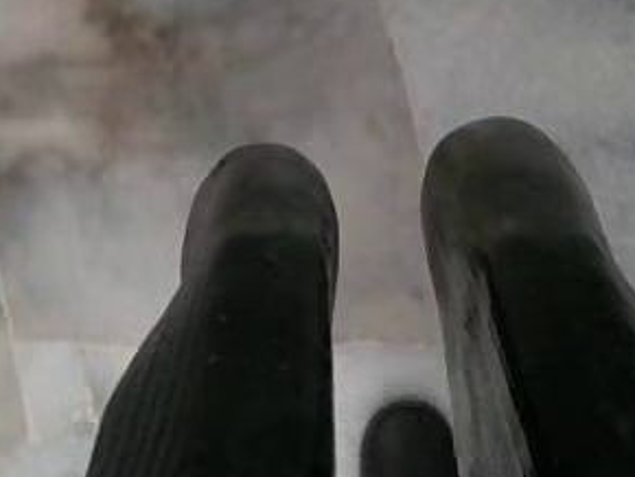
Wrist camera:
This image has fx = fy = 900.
Input: The spot at pixel (366,408) — depth?
a: 190.8 cm
b: 92.8 cm
c: 64.8 cm
d: 133.1 cm
Output: c
Input: What's the depth to the spot at pixel (160,338)?
a: 5.2 cm
b: 3.5 cm
c: 7.7 cm
Output: c
Input: Tell me how far it is between the spot at pixel (607,101) and the spot at pixel (79,257).
a: 39.6 cm
b: 86.5 cm
Output: a
Input: what depth is the spot at pixel (79,257) at
a: 64.3 cm
b: 40.0 cm
Output: a
Input: The spot at pixel (414,353) to the spot at pixel (160,338), how far?
a: 57.7 cm
b: 162.0 cm
c: 96.7 cm
d: 271.6 cm
Output: a
Input: Are the camera and the spot at pixel (309,110) separated by more than 100 cm?
a: No
b: Yes
Output: a
Input: Camera-to-spot at pixel (33,436) range?
a: 38.7 cm
b: 65.1 cm
Output: b
